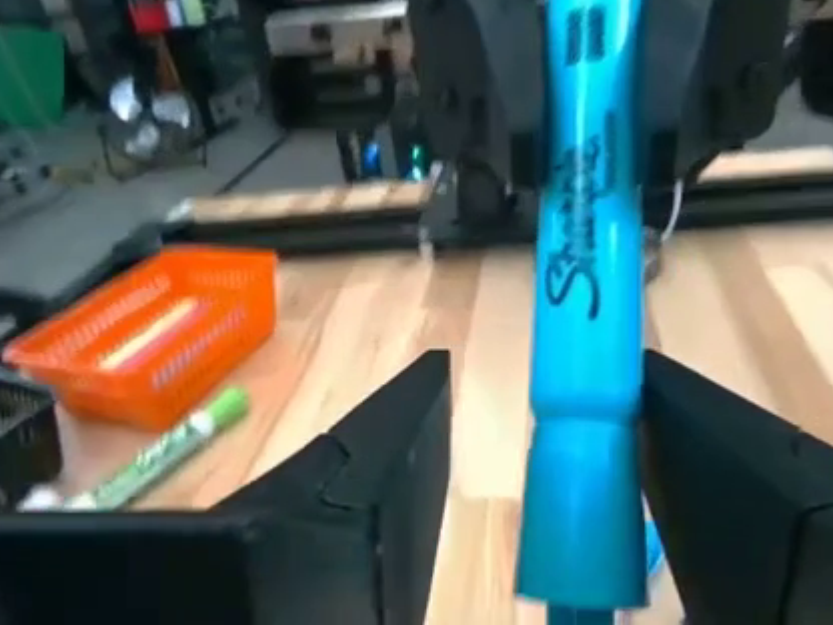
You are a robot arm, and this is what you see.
Which way is the blue marker at <581, 567> from the fingertips, left or right, and how far? Give it in inches.
0.1 to the right
What is the depth value of the blue marker at <581, 567>? Give it in inches. Number only.
3.3
In the wrist camera's image, what's the vertical gap between the blue marker at <581, 567> and the gripper's pointing direction? Give it in inches.
0.4 down
